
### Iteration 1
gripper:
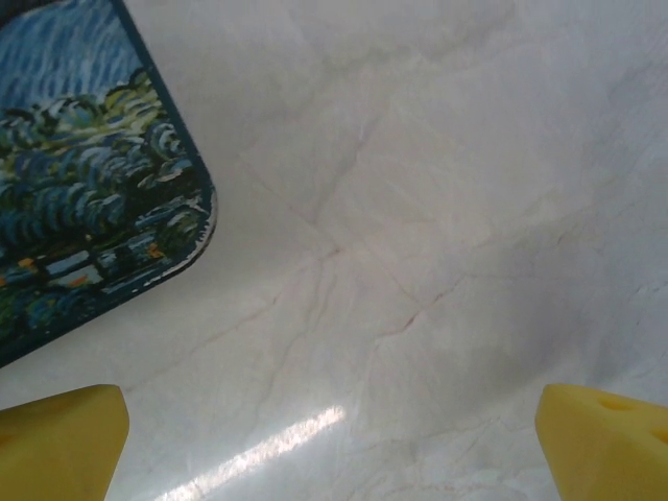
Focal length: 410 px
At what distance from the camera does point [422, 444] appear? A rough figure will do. 20 cm or so.
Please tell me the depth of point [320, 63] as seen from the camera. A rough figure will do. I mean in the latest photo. Close to 18 cm.

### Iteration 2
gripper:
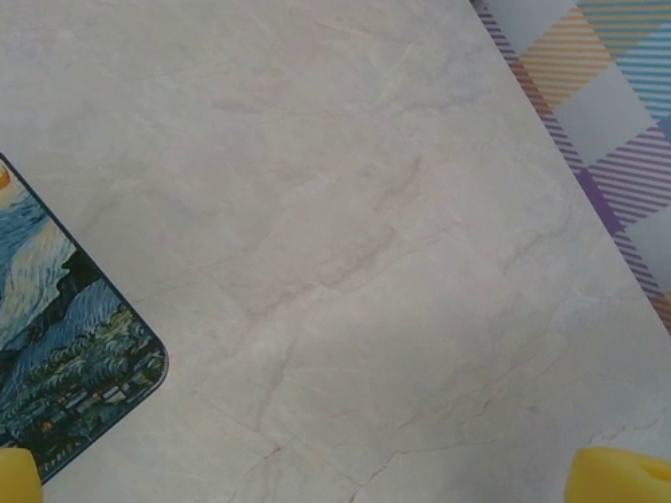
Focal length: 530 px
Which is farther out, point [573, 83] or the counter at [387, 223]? That's point [573, 83].
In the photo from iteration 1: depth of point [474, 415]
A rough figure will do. 22 cm from the camera.
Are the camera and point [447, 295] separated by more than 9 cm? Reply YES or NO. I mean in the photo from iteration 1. YES.

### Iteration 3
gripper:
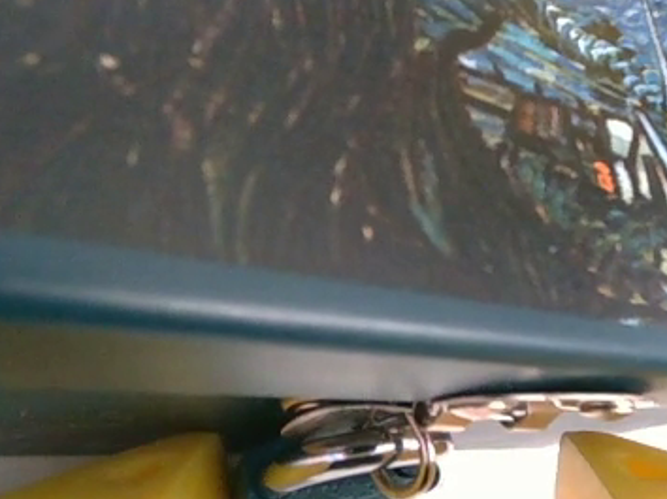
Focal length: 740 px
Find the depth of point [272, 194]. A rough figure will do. Approximately 5 cm.
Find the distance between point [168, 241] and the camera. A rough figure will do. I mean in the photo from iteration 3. The depth is 4 cm.
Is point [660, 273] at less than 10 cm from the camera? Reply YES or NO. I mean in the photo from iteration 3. YES.
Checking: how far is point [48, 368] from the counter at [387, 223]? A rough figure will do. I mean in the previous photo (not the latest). My estimate is 29 cm.
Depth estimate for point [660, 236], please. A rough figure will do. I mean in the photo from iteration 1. Its depth is about 35 cm.
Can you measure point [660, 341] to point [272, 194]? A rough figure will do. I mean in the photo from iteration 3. 4 cm or so.
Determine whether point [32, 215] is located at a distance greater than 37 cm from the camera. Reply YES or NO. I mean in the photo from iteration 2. NO.
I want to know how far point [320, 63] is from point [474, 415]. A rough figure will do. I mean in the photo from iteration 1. Looks like 20 cm.
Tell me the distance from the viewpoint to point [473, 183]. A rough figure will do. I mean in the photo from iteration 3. Roughly 6 cm.
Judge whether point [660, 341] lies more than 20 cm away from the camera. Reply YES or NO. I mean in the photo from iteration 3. NO.
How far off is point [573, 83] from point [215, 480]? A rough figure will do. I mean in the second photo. The distance is about 64 cm.
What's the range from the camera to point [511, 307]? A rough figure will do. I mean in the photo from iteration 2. About 46 cm.
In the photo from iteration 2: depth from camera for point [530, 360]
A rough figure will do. Approximately 44 cm.
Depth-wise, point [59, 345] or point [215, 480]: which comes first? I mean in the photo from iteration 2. Point [59, 345] is nearer.
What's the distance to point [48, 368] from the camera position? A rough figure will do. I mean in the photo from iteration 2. 18 cm, roughly.
